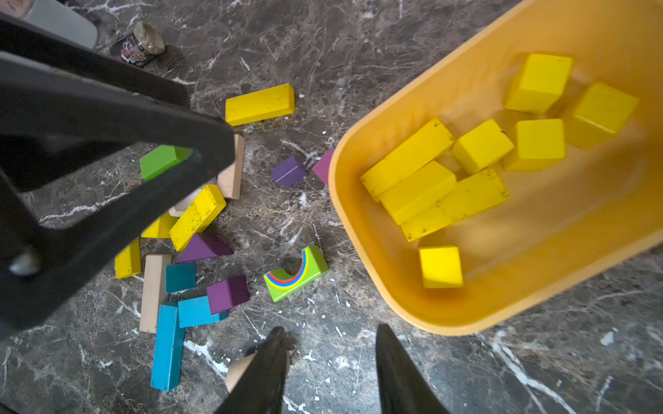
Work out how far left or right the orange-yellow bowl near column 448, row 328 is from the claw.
78 millimetres to the right
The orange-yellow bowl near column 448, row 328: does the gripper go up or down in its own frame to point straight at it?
down
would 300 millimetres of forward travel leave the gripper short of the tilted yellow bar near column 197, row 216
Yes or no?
no
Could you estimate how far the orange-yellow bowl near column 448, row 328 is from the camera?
~154 millimetres
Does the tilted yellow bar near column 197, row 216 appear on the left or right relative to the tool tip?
left
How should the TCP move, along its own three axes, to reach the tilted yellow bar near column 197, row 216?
162 millimetres to the left, 49 millimetres down and 181 millimetres forward
